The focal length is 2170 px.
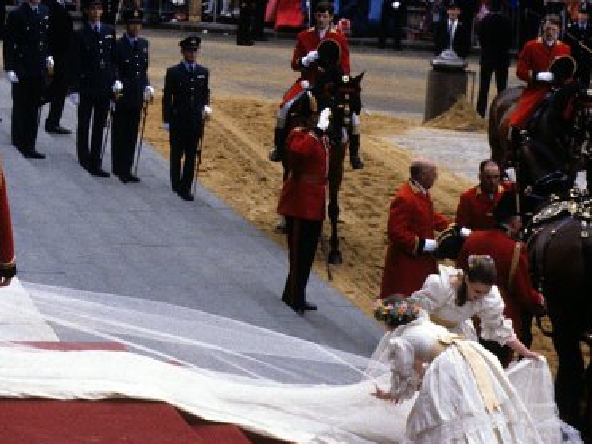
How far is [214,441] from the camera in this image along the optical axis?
1178 centimetres

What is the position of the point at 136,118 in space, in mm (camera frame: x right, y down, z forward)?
(-1552, -1006, 21076)

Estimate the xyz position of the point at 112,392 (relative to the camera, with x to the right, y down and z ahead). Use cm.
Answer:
(-104, 96, 1226)

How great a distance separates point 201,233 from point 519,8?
16.9 metres

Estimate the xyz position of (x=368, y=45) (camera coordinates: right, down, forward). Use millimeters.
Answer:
(1255, -3077, 38031)

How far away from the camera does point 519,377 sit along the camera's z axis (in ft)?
37.9

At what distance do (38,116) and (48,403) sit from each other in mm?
10652

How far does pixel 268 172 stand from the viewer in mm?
23071

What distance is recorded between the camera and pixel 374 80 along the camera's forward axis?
32.6 meters

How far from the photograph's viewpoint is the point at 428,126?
2762cm

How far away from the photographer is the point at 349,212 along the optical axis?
2133 cm

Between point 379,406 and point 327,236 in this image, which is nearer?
point 379,406

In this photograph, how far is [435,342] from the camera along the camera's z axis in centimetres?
1127

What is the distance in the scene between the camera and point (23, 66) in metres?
21.2

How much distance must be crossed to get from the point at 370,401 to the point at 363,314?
470 centimetres

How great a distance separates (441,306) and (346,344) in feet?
14.4

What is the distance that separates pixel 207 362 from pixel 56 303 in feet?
3.84

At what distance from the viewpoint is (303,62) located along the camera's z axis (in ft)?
64.4

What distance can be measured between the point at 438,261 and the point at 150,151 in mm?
8528
